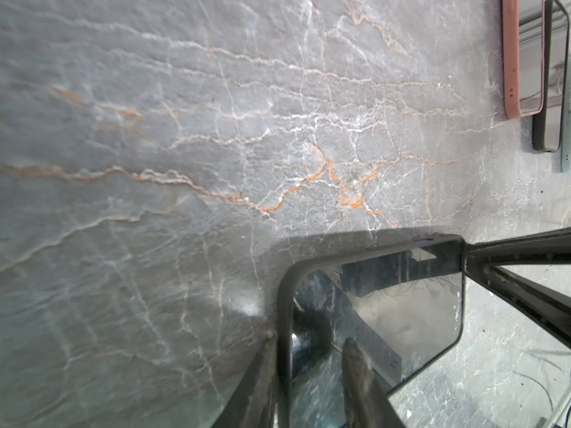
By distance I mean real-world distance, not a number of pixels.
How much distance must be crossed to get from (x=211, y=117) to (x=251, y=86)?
1.9 cm

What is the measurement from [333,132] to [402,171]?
0.054 meters

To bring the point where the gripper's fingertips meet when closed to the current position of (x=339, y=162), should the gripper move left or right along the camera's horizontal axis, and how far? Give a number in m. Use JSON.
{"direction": "right", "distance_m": 0.019}

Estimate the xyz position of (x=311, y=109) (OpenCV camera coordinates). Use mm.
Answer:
(12, -43, 103)

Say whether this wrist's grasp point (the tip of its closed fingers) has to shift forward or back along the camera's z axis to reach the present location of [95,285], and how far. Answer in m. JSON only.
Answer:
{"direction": "back", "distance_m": 0.022}

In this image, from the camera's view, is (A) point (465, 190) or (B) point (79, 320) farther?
(A) point (465, 190)

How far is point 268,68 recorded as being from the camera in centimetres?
9.2

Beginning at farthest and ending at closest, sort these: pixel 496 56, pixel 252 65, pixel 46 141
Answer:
pixel 496 56 > pixel 252 65 > pixel 46 141

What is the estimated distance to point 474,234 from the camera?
0.186m

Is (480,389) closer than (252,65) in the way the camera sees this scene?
No

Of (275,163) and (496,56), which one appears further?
(496,56)

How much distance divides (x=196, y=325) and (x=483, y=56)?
0.261m

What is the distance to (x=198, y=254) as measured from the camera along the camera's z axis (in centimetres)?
8.5

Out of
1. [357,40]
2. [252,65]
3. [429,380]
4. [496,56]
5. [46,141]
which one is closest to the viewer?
[46,141]

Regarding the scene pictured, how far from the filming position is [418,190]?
14.4cm

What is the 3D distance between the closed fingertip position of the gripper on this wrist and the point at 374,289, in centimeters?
4.4

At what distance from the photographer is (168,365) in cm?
8.2

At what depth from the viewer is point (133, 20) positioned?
0.237 ft

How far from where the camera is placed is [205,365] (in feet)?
0.288

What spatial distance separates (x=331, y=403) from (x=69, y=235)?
4.40 inches

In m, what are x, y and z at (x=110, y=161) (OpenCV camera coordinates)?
(-0.049, -0.014, 0.072)

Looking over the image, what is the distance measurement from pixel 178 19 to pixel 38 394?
0.105 metres

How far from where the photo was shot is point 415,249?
5.07 inches

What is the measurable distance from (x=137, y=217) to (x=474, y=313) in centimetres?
25.1

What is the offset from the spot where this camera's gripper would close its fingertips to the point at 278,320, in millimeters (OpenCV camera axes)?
(-10, -9, 4)

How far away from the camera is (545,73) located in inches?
8.97

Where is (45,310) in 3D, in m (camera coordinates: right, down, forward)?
(-0.062, 0.023, 0.068)
